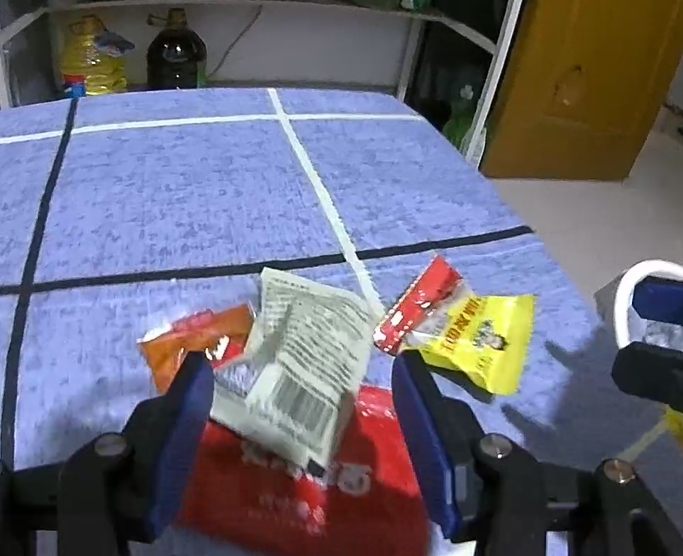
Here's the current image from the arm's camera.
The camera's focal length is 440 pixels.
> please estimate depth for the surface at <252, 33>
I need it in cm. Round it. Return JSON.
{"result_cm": 101}
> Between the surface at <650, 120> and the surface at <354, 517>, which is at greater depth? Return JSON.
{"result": "surface at <650, 120>"}
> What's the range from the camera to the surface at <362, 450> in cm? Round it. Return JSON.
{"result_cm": 15}
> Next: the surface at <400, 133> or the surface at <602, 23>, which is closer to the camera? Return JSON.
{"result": "surface at <400, 133>"}
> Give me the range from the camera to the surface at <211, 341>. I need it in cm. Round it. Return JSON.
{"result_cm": 16}
